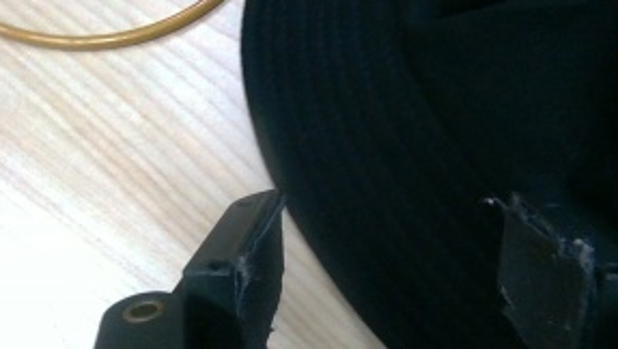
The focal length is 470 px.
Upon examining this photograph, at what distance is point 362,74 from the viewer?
0.193m

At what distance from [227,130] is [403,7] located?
88mm

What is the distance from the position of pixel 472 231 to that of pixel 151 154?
130 mm

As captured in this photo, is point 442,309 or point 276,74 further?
point 276,74

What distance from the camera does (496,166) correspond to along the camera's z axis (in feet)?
0.581

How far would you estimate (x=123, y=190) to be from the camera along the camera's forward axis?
7.43 inches

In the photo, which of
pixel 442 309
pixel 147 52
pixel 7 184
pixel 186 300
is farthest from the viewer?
pixel 147 52

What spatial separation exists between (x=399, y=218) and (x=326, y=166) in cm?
3.5

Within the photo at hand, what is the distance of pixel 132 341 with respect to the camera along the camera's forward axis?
0.206ft

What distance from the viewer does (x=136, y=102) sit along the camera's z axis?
20.1 cm

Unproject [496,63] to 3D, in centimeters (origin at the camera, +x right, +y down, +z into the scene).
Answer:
(7.2, -4.2, 17.6)

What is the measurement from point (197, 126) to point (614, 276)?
0.166 m

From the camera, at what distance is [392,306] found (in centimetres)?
17.0

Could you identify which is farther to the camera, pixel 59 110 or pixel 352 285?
pixel 59 110

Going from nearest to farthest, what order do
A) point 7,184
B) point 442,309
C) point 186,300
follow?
point 186,300 → point 442,309 → point 7,184

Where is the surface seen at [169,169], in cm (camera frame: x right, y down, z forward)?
(-5.5, -0.2, 19.2)

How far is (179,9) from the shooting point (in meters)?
0.216

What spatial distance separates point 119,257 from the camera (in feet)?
0.591

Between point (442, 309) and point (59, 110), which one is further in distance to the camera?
point (59, 110)

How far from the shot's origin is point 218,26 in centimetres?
21.4

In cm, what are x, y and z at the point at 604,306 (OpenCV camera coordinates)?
(4.4, 2.0, 6.5)

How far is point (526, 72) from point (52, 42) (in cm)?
19.0

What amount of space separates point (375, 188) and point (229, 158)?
0.061 m
